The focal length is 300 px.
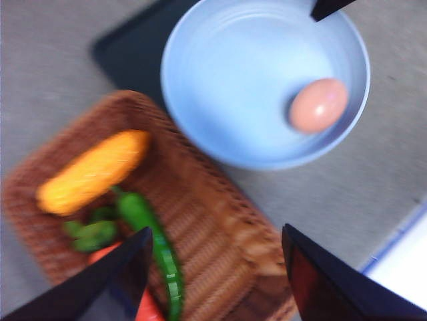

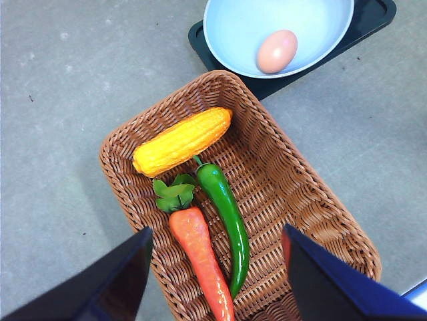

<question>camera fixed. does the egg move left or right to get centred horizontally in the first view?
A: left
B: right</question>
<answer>A</answer>
